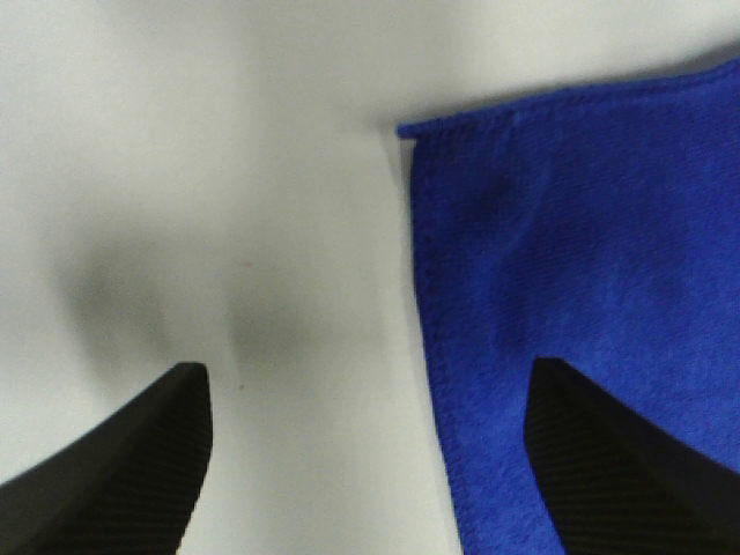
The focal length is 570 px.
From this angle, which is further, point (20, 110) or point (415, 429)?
point (415, 429)

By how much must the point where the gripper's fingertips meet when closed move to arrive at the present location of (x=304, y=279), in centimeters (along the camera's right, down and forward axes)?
(-1.5, -2.5, 1.7)

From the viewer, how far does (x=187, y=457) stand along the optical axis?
0.106m

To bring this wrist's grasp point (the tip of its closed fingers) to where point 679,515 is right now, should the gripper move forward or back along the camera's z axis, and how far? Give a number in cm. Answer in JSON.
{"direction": "back", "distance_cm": 5.2}

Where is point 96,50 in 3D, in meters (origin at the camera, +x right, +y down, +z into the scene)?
(-0.055, -0.041, 0.118)

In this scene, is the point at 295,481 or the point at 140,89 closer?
the point at 140,89

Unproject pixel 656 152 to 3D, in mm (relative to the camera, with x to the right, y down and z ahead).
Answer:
(70, -24, 139)

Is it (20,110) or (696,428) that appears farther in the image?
(696,428)

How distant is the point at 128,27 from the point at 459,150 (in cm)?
7.5

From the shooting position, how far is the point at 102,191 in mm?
125

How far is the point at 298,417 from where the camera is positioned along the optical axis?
0.147 metres

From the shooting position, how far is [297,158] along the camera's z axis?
129 mm

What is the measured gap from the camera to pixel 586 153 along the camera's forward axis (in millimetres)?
137

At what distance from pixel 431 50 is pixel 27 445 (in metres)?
0.133

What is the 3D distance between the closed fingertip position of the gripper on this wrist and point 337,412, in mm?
31

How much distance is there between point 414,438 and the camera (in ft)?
0.505

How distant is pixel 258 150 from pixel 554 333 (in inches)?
3.47

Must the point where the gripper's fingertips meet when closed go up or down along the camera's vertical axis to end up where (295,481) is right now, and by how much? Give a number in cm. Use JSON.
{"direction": "down", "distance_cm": 2.9}

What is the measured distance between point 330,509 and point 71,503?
9.9cm

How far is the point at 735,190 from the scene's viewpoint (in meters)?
0.145

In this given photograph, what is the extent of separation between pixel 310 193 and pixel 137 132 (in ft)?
0.128

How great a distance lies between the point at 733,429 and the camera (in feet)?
0.547

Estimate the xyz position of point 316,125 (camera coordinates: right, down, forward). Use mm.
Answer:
(-12, -28, 128)

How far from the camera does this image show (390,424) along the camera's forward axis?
15.2 cm

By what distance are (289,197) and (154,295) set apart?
0.128ft
